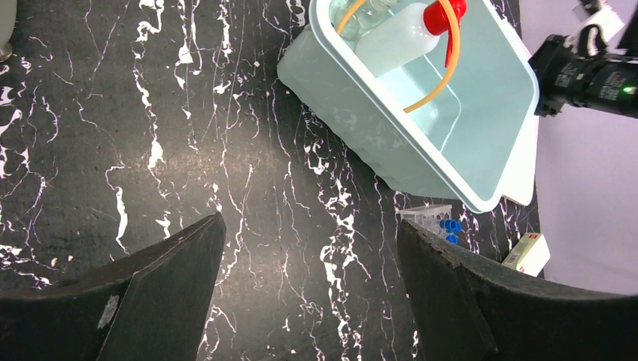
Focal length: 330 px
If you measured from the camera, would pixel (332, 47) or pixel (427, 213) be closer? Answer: Pixel (332, 47)
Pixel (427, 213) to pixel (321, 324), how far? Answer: 21.3cm
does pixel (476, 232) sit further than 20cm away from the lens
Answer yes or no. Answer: Yes
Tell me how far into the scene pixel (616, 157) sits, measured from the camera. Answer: 59.0cm
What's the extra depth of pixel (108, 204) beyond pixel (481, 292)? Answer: 22.9cm
